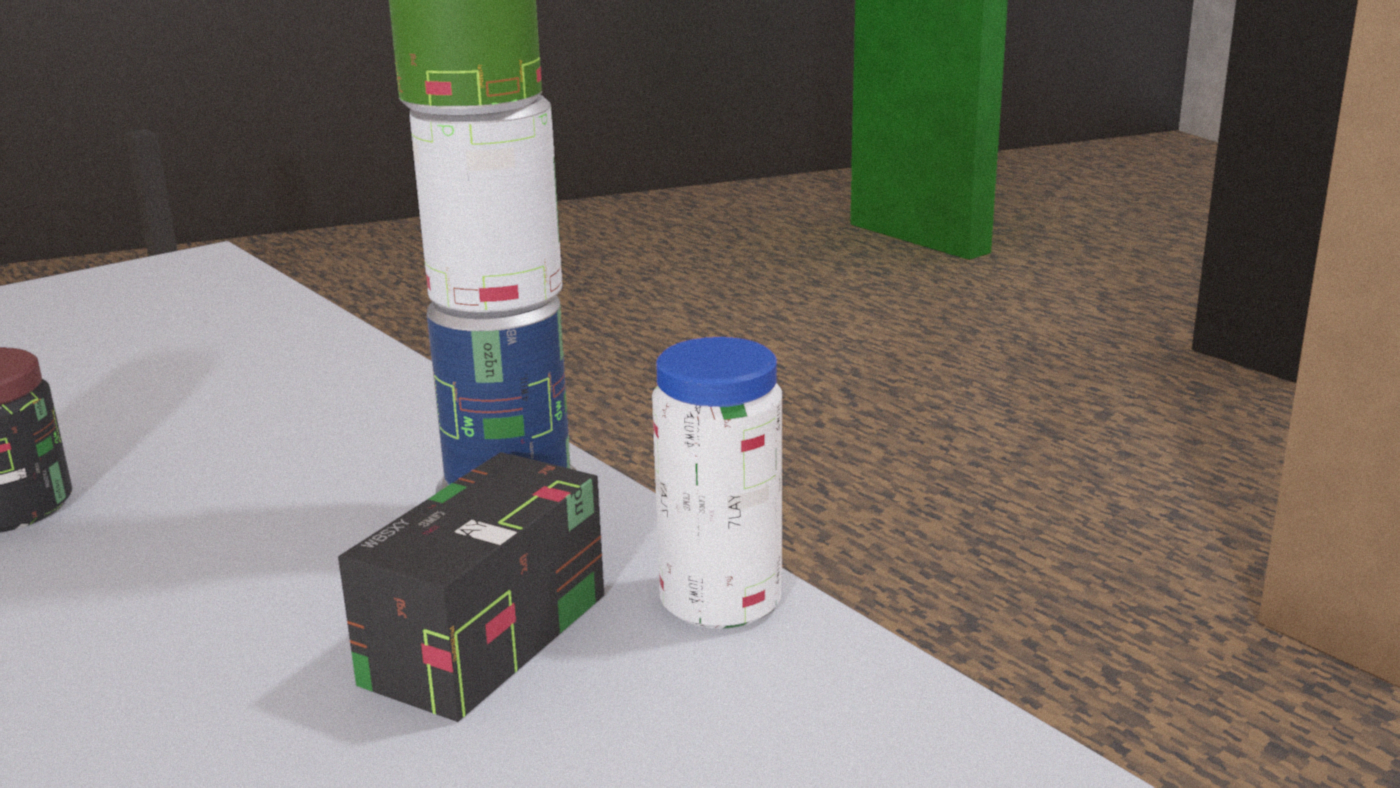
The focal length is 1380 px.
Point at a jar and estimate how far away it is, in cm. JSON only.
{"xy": [718, 480], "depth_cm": 68.2}
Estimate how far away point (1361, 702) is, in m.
1.883
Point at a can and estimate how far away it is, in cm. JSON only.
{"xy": [488, 209], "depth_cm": 71.8}
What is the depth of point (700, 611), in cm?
71.3
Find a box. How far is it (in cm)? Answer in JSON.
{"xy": [472, 583], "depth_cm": 64.2}
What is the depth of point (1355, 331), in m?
1.826
